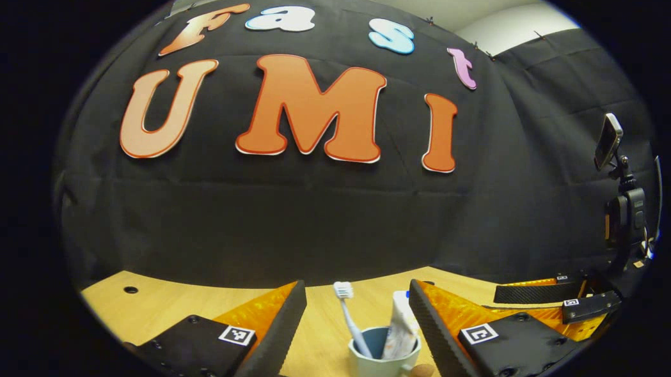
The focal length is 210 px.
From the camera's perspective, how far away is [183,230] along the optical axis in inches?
16.47

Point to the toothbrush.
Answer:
[357, 338]

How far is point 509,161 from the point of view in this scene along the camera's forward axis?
2.051ft

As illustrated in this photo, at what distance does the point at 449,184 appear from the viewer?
0.682m

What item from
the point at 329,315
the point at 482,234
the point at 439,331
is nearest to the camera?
the point at 439,331

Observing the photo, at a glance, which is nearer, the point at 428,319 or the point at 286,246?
the point at 428,319

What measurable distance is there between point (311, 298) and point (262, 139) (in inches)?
19.85

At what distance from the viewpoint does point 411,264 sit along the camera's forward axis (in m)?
0.672

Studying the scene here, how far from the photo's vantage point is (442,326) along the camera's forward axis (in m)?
0.066

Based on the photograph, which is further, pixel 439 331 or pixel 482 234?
pixel 482 234

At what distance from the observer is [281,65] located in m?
0.459

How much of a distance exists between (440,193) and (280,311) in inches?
28.01

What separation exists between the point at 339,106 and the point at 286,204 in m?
0.327

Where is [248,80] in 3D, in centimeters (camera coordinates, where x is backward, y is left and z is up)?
(-43.7, 23.7, 32.2)

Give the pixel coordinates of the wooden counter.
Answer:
[157, 307]

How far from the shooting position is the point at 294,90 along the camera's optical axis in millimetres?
475

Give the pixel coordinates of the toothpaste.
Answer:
(402,335)

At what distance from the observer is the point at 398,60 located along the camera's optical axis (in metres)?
0.586

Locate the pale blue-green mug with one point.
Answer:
[383,367]

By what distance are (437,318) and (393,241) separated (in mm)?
578

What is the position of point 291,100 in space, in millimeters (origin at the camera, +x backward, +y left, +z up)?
(-474, 118, 258)
